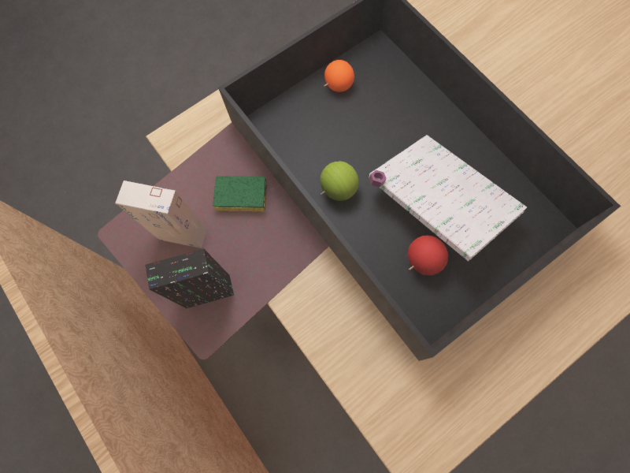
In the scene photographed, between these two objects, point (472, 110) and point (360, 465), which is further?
point (360, 465)

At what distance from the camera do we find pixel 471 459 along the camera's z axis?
131.1 centimetres

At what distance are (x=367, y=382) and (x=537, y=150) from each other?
51.1cm

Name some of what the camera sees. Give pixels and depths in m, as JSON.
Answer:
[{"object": "sponge", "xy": [239, 193], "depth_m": 0.879}, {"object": "box", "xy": [161, 214], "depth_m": 0.706}, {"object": "nut", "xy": [377, 181], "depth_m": 0.808}, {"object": "book", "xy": [449, 196], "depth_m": 0.814}]

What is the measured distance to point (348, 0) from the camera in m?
1.831

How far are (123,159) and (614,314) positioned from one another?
1.541m

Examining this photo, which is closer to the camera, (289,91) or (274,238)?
(274,238)

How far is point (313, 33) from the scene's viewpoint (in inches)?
34.59

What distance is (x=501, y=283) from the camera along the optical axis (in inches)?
32.72

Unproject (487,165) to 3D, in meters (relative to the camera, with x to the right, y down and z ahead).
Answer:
(0.340, -0.139, 0.903)

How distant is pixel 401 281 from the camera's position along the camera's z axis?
83.9 cm

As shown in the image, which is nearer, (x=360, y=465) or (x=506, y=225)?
(x=506, y=225)

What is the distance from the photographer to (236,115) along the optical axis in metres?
0.856

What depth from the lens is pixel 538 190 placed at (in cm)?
88.3

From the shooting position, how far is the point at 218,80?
1.739 metres

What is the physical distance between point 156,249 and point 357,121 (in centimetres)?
47.7

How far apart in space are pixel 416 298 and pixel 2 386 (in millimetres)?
1347

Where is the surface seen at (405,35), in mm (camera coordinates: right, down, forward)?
(187, -416, 950)
